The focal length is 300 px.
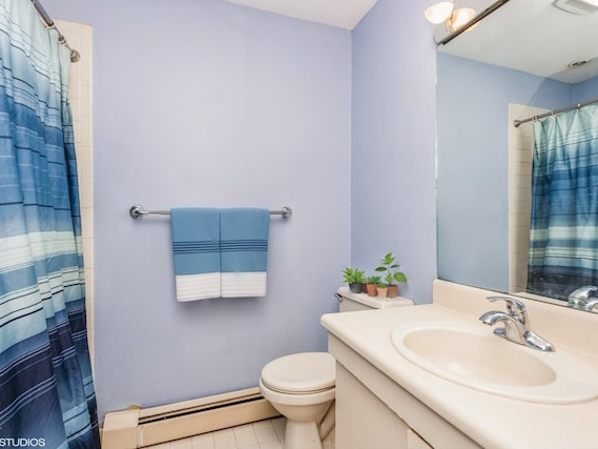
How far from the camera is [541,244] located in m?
0.90

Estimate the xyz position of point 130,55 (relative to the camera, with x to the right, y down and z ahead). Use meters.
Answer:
(-0.81, -0.82, 1.46)

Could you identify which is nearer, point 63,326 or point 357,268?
point 63,326

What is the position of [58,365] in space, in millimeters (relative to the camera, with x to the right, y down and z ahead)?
(-849, 496, 1067)

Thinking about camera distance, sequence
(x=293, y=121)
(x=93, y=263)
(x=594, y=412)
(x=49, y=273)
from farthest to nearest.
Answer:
(x=293, y=121) → (x=93, y=263) → (x=49, y=273) → (x=594, y=412)

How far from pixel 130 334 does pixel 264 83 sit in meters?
1.47

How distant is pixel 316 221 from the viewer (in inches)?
70.1

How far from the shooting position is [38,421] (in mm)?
898

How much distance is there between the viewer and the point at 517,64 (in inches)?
38.1

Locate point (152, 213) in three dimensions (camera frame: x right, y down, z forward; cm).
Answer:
(-71, -5, 147)

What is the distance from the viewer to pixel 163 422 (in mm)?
1431

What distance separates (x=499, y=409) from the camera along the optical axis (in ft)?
1.66

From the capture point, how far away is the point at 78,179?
53.6 inches

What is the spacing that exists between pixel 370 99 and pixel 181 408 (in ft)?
6.10

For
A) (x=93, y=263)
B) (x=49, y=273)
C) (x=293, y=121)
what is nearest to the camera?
(x=49, y=273)

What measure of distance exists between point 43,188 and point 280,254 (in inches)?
42.0

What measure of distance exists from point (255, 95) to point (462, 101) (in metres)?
1.02

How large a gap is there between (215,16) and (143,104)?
611mm

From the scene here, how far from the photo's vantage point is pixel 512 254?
994mm

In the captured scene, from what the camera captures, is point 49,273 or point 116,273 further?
point 116,273

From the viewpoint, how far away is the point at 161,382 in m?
1.52

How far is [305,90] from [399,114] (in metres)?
0.60
